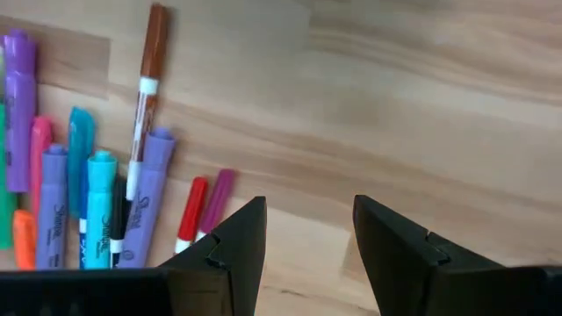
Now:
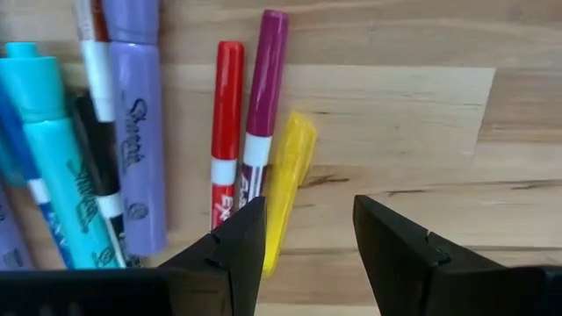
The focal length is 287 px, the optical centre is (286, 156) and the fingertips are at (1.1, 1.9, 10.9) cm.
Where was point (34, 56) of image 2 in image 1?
[107, 161]
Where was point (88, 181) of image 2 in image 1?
[108, 228]
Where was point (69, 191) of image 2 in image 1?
[97, 232]
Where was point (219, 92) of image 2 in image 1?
[189, 203]
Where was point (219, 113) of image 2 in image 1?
[187, 214]
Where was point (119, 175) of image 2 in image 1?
[126, 230]
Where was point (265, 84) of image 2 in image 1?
[214, 207]
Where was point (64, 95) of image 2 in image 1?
[113, 181]
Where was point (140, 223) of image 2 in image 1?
[127, 262]
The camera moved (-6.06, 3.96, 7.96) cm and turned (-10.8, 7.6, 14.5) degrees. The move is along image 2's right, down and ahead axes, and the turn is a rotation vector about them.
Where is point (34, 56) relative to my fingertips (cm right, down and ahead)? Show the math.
In image 1: (107, 161)
Lens distortion: small
With the camera's turn undone = (107, 161) rotated by (10.8, -7.6, -14.5) degrees = (50, 159)
Disparity in y = 159 − 56 = 103 px
Pixels from centre = 159 − 156 = 3 px
Depth = (focal length × move down − pixels from centre × move ahead) ÷ disparity = (287 × 3.96 − 3 × 7.96) ÷ 103 = (1136.52 − 23.88) ÷ 103 = 1112.64 ÷ 103 = 10.8 cm
Right of the camera ≈ -9.6 cm
Down from the camera ≈ -3.9 cm
From the fingertips = (right, down, depth) − fingertips = (-9.6, -3.9, 10.8) − (1.1, 1.9, 10.9) = (-10.7, -5.8, -0.1) cm
Between the fingers? no
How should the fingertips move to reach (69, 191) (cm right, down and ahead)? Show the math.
In image 1: (97, 232)
Lens distortion: small
With the camera's turn undone = (97, 232) rotated by (10.8, -7.6, -14.5) degrees = (69, 233)
Disparity in y = 233 − 191 = 42 px
Pixels from centre = 233 − 156 = 77 px
Depth = (focal length × move down − pixels from centre × move ahead) ÷ disparity = (287 × 3.96 − 77 × 7.96) ÷ 42 = (1136.52 − 612.92) ÷ 42 = 523.6 ÷ 42 = 12.5 cm
Right of the camera ≈ -9.6 cm
Down from the camera ≈ 1.5 cm
From the fingertips = (right, down, depth) − fingertips = (-9.6, 1.5, 12.5) − (1.1, 1.9, 10.9) = (-10.7, -0.4, 1.6) cm
Between the fingers? no
